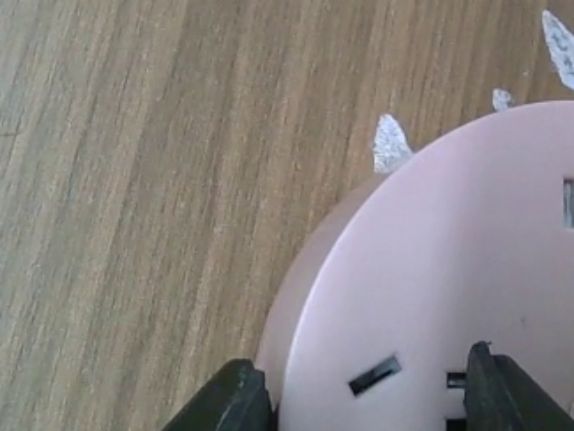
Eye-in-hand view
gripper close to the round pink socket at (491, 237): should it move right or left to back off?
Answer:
left
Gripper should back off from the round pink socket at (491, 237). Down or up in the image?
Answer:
down
